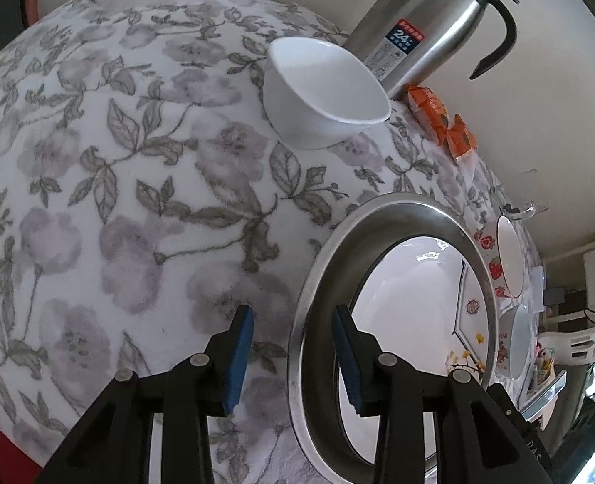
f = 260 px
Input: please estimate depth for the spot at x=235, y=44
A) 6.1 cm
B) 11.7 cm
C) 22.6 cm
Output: C
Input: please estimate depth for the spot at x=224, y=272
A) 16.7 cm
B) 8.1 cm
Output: A
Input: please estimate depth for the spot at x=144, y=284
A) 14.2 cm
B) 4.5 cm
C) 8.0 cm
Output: A
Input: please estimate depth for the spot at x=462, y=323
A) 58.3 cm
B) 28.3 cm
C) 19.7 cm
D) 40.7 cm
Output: C
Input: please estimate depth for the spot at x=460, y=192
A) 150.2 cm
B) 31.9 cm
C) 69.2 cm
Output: B
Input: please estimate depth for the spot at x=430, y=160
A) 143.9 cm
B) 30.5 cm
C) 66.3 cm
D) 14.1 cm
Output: B
